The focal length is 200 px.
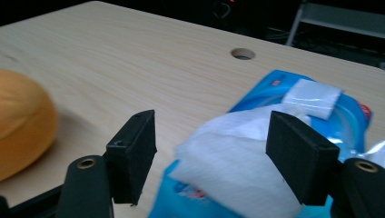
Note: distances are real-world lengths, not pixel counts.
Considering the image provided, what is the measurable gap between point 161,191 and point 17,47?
0.47 metres

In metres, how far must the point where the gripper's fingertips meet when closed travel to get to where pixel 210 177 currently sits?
0.04

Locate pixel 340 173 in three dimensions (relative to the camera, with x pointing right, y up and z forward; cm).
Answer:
(4.8, -2.1, 6.3)

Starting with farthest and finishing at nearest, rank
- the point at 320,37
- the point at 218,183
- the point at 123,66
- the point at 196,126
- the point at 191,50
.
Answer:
1. the point at 320,37
2. the point at 191,50
3. the point at 123,66
4. the point at 196,126
5. the point at 218,183

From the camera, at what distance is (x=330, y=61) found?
376 mm

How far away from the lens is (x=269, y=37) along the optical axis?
1.87 meters

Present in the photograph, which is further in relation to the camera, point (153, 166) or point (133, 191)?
point (153, 166)

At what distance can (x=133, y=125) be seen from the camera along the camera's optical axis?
0.08 metres

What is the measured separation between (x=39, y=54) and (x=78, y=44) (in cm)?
7.3

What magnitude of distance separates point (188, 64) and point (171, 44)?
91 millimetres

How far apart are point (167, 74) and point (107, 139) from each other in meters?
0.15

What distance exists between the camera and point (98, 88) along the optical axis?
12.22 inches

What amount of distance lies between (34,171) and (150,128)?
19.8cm

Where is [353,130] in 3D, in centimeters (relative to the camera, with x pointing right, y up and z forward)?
(13.2, -1.8, 16.0)

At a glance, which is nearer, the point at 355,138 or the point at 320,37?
the point at 355,138

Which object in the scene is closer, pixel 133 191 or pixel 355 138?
pixel 133 191

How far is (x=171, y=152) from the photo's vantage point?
0.23 meters

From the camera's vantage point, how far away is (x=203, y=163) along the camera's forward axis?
0.13 metres

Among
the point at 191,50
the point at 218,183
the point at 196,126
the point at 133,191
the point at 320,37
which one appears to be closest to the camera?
the point at 133,191

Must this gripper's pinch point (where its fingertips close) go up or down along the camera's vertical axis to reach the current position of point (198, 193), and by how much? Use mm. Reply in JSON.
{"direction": "down", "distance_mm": 49}

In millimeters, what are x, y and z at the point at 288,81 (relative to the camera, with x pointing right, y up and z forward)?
(102, 29, 208)

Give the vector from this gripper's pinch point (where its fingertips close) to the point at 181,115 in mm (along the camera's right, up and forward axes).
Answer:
(-24, -3, 156)

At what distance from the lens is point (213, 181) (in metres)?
0.12

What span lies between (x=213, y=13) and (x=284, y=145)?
176.9 cm

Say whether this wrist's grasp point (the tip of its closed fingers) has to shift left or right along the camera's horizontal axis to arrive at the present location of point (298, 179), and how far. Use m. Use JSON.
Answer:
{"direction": "right", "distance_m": 0.031}

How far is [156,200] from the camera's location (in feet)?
0.46

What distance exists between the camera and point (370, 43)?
66.58 inches
